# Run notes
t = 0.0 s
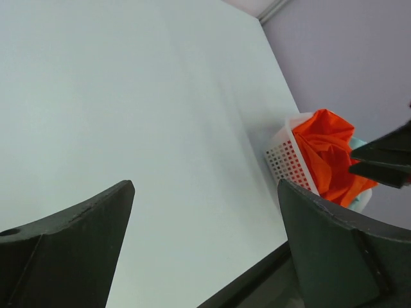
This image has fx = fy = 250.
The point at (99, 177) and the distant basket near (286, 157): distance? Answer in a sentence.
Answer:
The point at (99, 177) and the distant basket near (286, 157) sit about 37.4 cm from each other.
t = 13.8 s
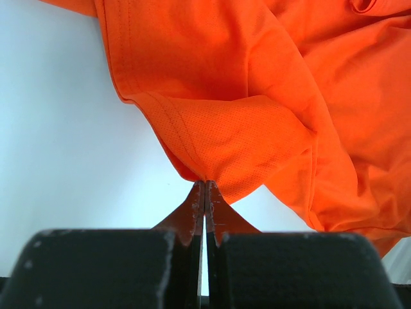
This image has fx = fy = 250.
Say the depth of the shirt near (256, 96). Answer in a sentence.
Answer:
The camera is separated from the shirt near (256, 96) by 20.9 cm.
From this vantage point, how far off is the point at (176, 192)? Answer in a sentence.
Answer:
The distance between the lens and the point at (176, 192) is 26.6 cm.
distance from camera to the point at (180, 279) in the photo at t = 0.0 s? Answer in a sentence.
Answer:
The image puts the point at (180, 279) in the photo at t = 0.0 s at a depth of 35.3 cm.
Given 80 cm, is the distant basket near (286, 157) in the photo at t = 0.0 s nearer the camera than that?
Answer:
Yes.
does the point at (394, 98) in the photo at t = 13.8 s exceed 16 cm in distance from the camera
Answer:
Yes.
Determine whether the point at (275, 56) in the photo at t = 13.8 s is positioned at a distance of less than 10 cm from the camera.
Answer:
No.
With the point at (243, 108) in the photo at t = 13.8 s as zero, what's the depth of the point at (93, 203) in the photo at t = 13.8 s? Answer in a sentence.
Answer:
The depth of the point at (93, 203) in the photo at t = 13.8 s minus the depth of the point at (243, 108) in the photo at t = 13.8 s comes out to 6.1 cm.
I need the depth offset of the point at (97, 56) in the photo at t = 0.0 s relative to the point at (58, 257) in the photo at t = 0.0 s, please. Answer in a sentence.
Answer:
The depth gap between the point at (58, 257) in the photo at t = 0.0 s and the farther point at (97, 56) in the photo at t = 0.0 s is 32.4 cm.
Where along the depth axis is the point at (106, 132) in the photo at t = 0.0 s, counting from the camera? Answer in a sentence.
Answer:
The range from the camera to the point at (106, 132) in the photo at t = 0.0 s is 35.9 cm.
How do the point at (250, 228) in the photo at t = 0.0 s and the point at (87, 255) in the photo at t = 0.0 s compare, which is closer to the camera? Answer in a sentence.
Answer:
The nearer to the camera, of the point at (250, 228) in the photo at t = 0.0 s and the point at (87, 255) in the photo at t = 0.0 s, is the point at (87, 255) in the photo at t = 0.0 s.
